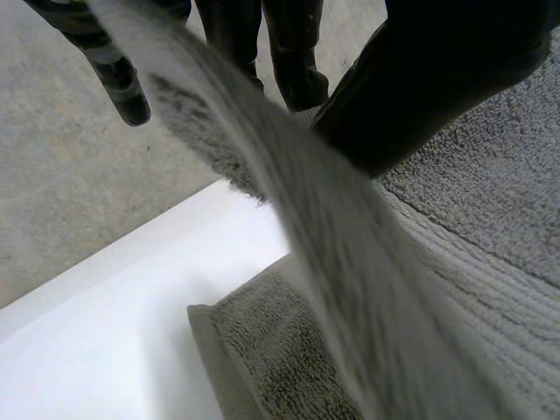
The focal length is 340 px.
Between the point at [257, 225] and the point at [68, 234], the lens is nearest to the point at [257, 225].
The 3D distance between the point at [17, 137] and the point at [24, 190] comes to 7.0 centimeters.
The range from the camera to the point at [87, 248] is 51.7 centimeters.
